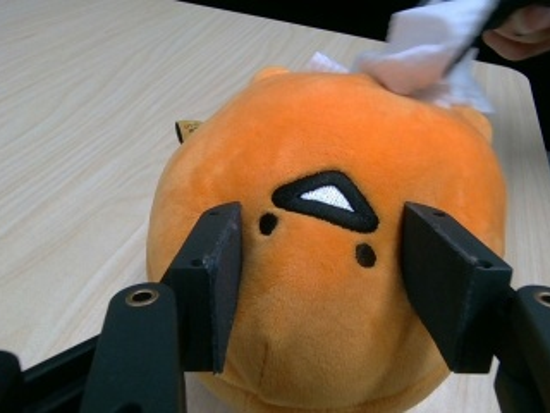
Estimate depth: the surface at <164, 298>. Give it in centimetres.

Around 6.5cm.

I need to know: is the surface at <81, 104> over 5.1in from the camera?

Yes.

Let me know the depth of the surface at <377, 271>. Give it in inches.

Around 3.6in.

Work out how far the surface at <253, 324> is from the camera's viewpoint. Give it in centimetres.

Around 8.9cm.

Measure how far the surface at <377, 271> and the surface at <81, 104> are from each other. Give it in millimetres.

Around 283mm.

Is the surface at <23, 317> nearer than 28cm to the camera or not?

Yes.

